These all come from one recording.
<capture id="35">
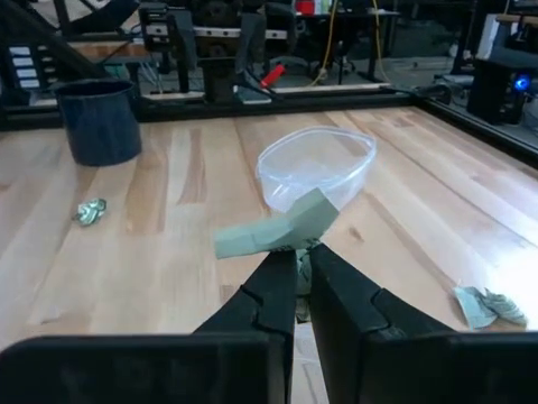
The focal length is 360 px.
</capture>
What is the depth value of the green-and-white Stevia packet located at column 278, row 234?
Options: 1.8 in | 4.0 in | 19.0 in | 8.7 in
4.0 in
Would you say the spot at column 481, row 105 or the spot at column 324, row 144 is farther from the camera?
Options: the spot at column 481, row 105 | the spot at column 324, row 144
the spot at column 481, row 105
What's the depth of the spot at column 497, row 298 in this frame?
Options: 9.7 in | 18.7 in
9.7 in
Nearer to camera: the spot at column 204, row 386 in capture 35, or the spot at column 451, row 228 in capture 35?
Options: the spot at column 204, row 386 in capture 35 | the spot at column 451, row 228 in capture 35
the spot at column 204, row 386 in capture 35
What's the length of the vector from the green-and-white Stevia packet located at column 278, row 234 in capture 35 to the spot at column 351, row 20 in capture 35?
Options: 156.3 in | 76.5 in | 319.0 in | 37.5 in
156.3 in
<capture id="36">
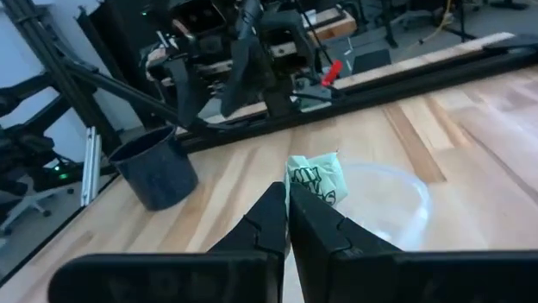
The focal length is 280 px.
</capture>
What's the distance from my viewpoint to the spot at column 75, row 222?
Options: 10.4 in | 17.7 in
17.7 in
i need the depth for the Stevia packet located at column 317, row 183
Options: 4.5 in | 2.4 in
4.5 in
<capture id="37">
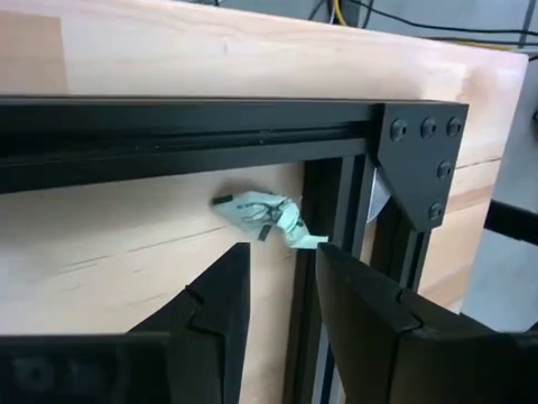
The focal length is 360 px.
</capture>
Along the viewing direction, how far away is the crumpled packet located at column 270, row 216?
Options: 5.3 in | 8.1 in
5.3 in
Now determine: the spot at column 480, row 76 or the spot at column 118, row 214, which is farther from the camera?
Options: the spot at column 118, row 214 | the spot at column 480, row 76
the spot at column 480, row 76
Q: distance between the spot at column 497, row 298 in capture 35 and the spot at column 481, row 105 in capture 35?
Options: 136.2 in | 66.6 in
136.2 in
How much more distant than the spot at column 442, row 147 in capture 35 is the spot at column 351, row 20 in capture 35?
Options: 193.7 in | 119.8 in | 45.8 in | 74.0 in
119.8 in
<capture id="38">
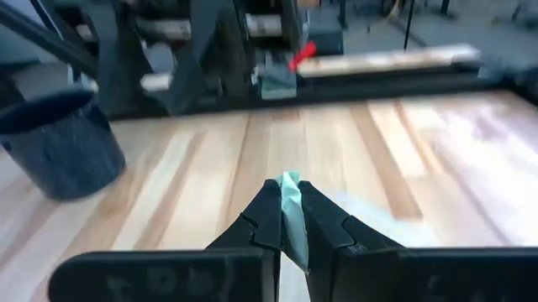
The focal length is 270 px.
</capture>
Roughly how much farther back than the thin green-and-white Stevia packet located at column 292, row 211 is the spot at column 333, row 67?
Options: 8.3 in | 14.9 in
14.9 in
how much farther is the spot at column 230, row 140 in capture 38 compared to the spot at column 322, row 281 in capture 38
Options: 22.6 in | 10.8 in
10.8 in
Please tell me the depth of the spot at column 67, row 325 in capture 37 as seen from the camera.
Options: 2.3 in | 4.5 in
4.5 in
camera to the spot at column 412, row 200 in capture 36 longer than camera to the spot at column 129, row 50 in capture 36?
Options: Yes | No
No
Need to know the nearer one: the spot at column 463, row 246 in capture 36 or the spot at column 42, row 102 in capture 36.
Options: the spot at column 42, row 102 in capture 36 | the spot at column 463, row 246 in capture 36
the spot at column 463, row 246 in capture 36
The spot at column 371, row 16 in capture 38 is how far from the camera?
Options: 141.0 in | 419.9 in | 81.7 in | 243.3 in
141.0 in
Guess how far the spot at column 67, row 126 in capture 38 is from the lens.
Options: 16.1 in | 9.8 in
9.8 in
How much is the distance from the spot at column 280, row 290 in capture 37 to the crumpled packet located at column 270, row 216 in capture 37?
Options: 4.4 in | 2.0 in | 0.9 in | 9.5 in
2.0 in
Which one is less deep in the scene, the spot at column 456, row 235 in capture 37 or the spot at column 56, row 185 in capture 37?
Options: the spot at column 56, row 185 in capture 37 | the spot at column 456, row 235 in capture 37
the spot at column 56, row 185 in capture 37
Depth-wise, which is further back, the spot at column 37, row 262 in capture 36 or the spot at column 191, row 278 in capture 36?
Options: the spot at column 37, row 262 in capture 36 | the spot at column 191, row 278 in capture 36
the spot at column 37, row 262 in capture 36
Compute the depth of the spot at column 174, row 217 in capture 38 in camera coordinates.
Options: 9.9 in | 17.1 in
9.9 in
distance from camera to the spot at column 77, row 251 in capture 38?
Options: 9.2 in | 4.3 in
9.2 in
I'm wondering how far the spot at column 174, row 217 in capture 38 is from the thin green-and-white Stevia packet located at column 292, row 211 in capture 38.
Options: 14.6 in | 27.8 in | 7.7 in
7.7 in
